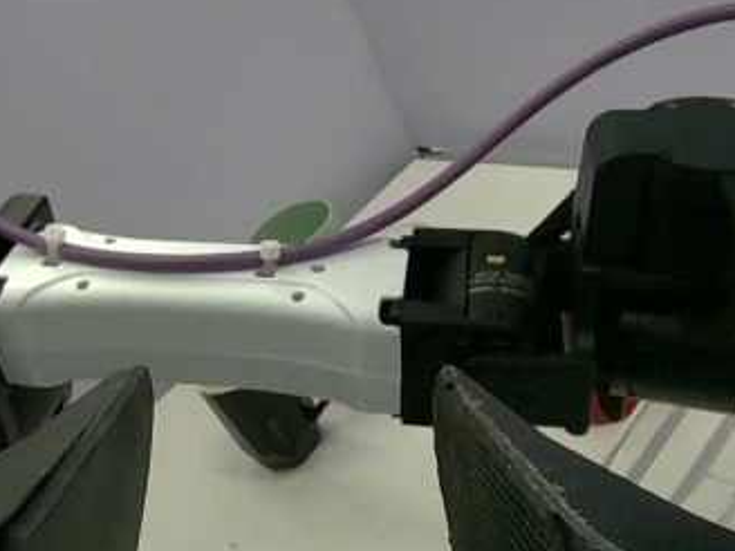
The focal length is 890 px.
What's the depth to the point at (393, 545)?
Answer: 67.5 cm.
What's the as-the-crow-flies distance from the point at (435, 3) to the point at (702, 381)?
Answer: 76.4 cm.
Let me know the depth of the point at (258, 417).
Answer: 74.7 cm.
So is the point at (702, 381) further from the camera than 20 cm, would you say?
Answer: Yep.
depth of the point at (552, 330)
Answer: 35.5 cm.
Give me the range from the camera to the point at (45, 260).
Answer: 38.7 cm.
